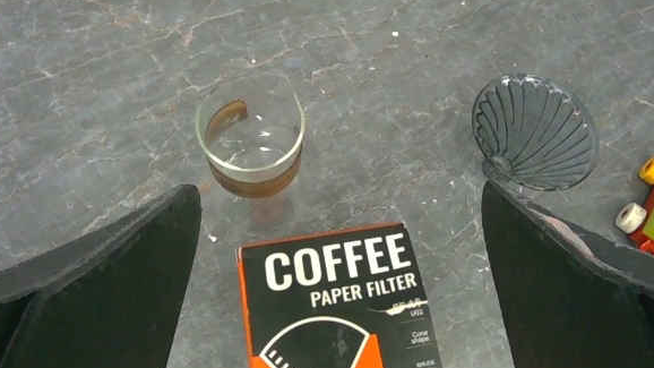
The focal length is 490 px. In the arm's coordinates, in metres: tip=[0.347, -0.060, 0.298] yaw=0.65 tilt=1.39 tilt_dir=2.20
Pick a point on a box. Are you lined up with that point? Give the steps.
Box: pixel (342, 341)
Where the gripper would land, going straight down: (313, 315)
Offset right in the image ≈ 0.021 m
Offset up in the image ≈ -0.017 m
Image right, in the arm's axes = (cos(yaw), sin(yaw)) = (cos(0.65), sin(0.65)) = (0.796, 0.605)
Image up, in the arm's axes = (-sin(yaw), cos(yaw)) = (-0.605, 0.796)
Move = offset right × image right + offset up × image up = 0.021 × (0.796, 0.605) + (-0.017) × (-0.605, 0.796) = (0.027, -0.001) m
Goal = tip + move = (0.347, -0.060) + (0.027, -0.001) = (0.374, -0.061) m
Distance to move = √(0.027² + (-0.001)²) = 0.027 m
Lined up (within 0.02 m)? 0.027 ≥ 0.02, so no
